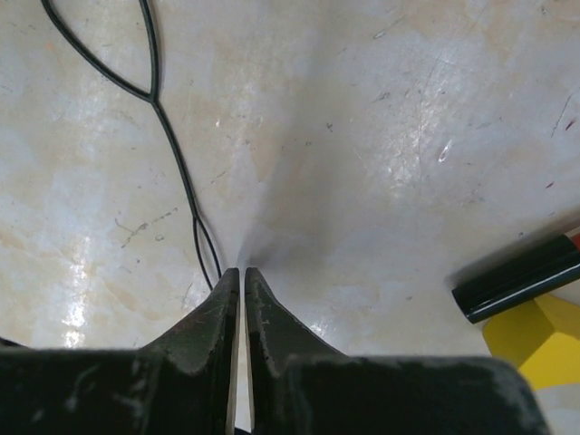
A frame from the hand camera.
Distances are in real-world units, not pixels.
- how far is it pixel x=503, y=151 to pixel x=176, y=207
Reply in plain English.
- Around 11 centimetres, point to point.
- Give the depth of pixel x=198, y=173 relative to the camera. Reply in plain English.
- Around 14 centimetres.
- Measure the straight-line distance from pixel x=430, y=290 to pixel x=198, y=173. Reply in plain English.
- Around 10 centimetres, point to point.
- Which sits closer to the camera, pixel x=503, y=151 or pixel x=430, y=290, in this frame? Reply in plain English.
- Pixel x=503, y=151 is closer to the camera.
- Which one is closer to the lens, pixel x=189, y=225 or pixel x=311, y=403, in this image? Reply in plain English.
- Going with pixel x=311, y=403.
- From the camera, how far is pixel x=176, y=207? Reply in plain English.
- It's roughly 15 centimetres from the lens.
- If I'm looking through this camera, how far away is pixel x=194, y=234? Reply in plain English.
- 15 centimetres, roughly.
